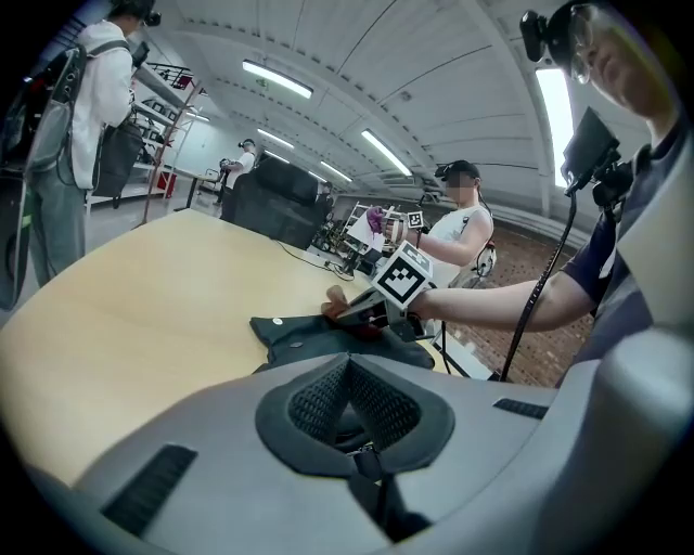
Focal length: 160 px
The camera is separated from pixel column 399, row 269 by 22 cm.
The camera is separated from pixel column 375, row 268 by 343 cm.
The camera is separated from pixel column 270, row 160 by 70 cm.
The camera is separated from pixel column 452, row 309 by 24 cm.
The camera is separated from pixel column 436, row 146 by 209 cm.
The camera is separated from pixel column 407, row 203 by 404 cm.
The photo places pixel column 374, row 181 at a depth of 451 cm.
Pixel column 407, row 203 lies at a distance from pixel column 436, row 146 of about 196 cm.
